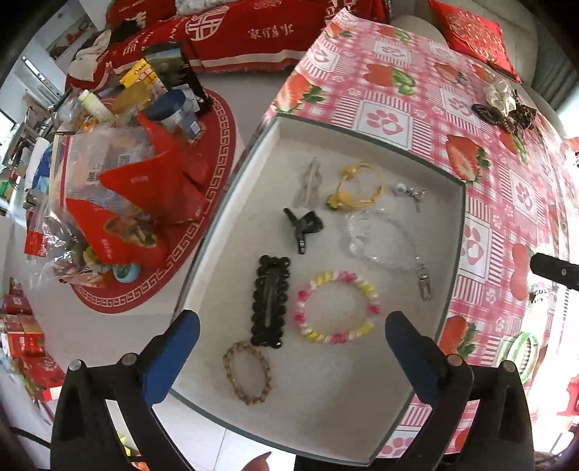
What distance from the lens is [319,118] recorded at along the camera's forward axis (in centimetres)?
23.6

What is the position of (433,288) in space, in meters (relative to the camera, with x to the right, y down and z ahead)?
(0.133, 0.038, 0.176)

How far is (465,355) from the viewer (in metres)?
0.16

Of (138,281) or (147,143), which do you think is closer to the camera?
(147,143)

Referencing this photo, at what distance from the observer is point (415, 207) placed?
195 millimetres

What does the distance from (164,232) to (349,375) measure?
0.45 m

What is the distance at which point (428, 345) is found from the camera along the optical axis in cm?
7.1

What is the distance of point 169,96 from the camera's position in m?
0.36

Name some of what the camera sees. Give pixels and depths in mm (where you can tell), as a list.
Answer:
- black hair clip [270,301]: 180 mm
- white tray [362,409]: 156 mm
- tan beaded bracelet [248,375]

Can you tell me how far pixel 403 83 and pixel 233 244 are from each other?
34.0cm

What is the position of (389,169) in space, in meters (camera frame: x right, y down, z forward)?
(0.100, -0.079, 0.203)

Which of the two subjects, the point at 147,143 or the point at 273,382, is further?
the point at 147,143

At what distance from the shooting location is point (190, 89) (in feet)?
1.34

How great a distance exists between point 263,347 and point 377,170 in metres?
0.20

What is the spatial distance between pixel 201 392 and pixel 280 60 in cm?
123.2

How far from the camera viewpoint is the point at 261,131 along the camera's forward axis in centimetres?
19.5

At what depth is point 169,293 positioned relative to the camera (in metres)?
0.45

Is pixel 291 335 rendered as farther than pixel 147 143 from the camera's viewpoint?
No
